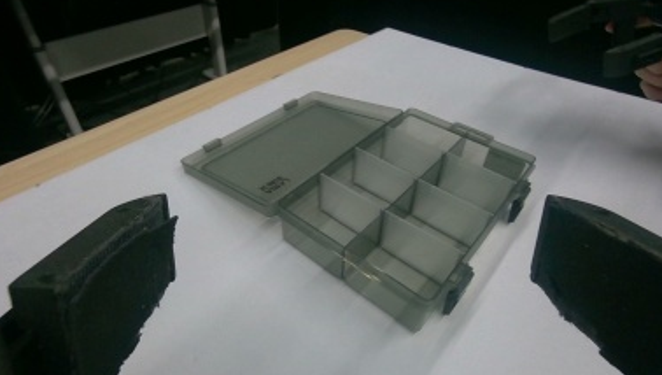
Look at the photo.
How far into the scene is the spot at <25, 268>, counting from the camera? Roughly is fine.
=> 0.27m
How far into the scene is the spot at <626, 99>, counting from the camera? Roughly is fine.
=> 0.51m
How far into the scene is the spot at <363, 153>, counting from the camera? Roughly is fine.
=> 0.33m
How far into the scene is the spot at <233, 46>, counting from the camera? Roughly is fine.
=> 2.25m
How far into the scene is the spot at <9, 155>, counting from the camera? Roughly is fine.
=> 1.20m
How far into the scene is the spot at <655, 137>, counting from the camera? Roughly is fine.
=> 0.44m
